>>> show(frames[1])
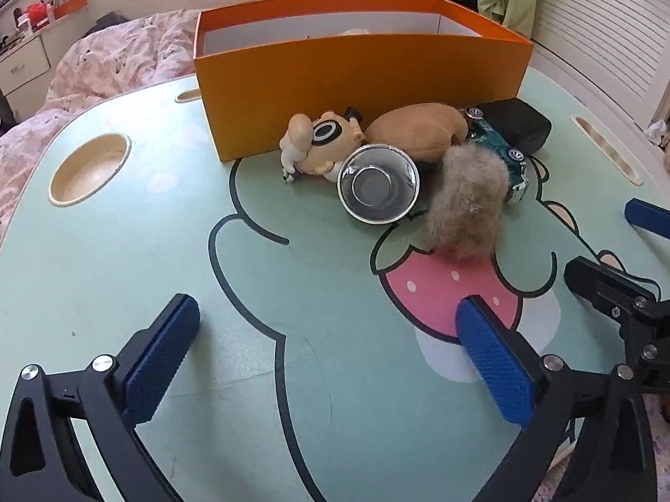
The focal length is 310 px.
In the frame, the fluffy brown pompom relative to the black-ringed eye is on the right.
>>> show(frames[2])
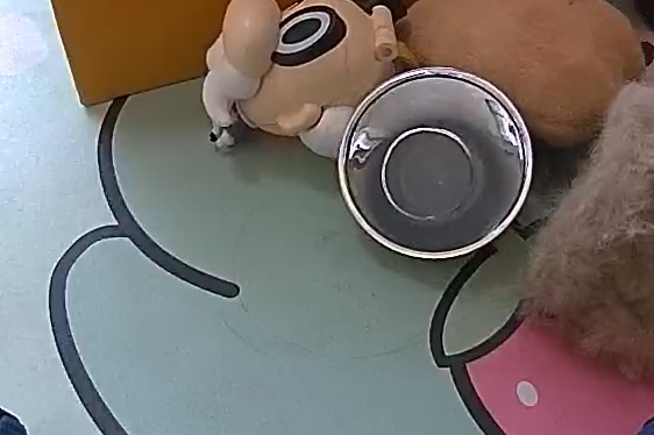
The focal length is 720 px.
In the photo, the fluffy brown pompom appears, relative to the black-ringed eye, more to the right.
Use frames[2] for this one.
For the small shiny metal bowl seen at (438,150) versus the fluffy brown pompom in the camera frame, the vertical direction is up.
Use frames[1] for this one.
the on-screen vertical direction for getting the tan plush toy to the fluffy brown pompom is down
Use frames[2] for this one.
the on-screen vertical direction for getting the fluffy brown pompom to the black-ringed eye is up
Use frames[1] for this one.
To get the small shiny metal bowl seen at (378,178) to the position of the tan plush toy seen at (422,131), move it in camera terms 20 mm right, 21 mm up and 6 mm back.
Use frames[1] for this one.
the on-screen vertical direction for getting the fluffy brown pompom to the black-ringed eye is up
